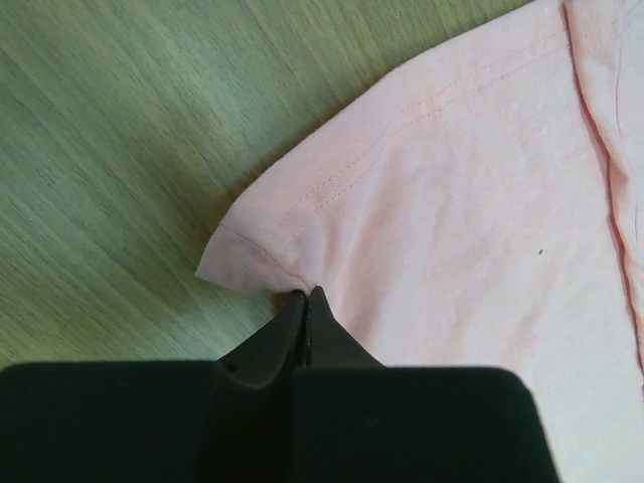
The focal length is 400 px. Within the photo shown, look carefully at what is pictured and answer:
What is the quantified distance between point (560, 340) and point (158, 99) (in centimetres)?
25.7

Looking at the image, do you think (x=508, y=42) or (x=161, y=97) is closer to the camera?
(x=161, y=97)

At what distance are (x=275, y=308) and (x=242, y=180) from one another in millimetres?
56

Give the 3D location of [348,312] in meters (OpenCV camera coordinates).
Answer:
(0.011, 0.030, 0.180)

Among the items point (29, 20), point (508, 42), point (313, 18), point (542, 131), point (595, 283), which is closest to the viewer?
point (29, 20)

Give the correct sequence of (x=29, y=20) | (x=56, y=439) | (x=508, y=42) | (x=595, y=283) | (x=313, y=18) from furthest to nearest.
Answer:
(x=595, y=283)
(x=508, y=42)
(x=313, y=18)
(x=29, y=20)
(x=56, y=439)

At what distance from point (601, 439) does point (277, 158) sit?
31.8cm

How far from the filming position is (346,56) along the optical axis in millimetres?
153

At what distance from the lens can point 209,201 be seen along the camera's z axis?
0.491ft

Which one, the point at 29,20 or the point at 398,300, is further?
the point at 398,300

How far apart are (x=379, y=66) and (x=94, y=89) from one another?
0.105 meters

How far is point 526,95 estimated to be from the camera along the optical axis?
186 mm

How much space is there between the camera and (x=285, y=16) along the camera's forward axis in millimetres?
142

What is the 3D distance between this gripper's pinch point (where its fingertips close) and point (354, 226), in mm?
39

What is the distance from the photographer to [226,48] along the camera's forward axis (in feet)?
0.453

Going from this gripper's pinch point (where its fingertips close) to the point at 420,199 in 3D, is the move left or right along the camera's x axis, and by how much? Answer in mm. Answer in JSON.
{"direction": "right", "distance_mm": 50}

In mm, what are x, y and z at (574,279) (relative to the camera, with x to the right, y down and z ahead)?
(149, 20, 233)

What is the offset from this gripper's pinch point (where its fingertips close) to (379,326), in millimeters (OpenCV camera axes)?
(33, 19, 39)

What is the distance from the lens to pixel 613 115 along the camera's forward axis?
207 mm

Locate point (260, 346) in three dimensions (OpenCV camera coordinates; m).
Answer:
(-0.015, 0.023, 0.089)

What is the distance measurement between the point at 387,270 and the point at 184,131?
10.3 centimetres

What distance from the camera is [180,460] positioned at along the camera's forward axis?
0.099ft

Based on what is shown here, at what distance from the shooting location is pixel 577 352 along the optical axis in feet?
0.829

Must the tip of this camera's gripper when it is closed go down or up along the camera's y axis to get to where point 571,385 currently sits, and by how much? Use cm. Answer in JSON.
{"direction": "down", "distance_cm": 7.4}

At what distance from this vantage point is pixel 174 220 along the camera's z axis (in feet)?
0.483

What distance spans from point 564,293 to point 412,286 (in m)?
0.110
